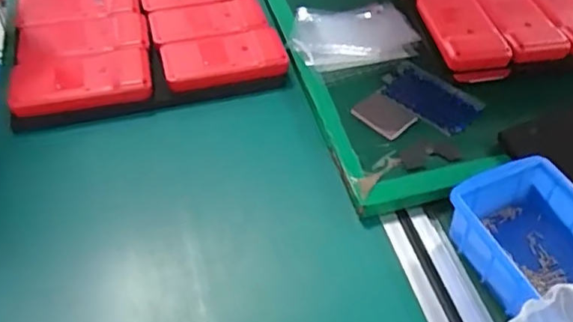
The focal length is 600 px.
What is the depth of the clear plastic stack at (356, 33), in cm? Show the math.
Opposite edges: (290, 43), (419, 36)
Physical span ≈ 13.8 cm
Span in pixels = √((419 − 290)² + (43 − 36)²) = 129 px
Depth = focal length × physical span ÷ span in pixels = 600 × 13.8 ÷ 129 = 64.2 cm
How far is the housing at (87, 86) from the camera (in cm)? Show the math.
Opposite edges: (9, 82), (152, 81)
Physical span ≈ 13.3 cm
Span in pixels = √((152 − 9)² + (82 − 81)²) = 143 px
Depth = focal length × physical span ÷ span in pixels = 600 × 13.3 ÷ 143 = 55.8 cm
